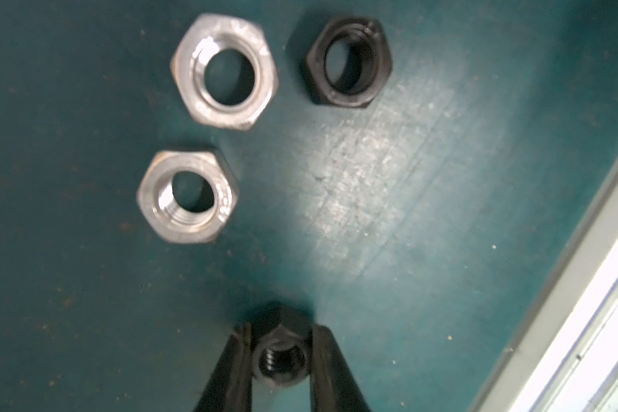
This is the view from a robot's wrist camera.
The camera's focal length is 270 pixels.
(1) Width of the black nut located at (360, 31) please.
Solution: ~2.2 centimeters
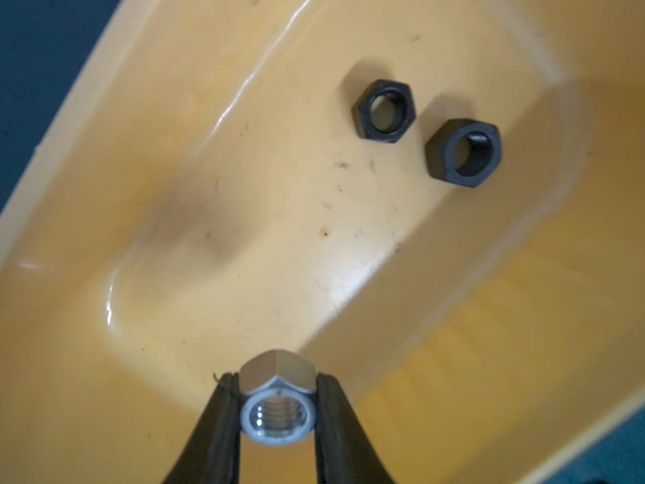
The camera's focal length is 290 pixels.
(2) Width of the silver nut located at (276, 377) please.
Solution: ~1.8 centimeters
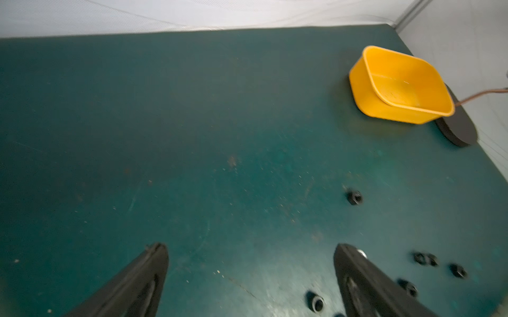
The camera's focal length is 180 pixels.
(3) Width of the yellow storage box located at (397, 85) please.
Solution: ~17.2 centimeters
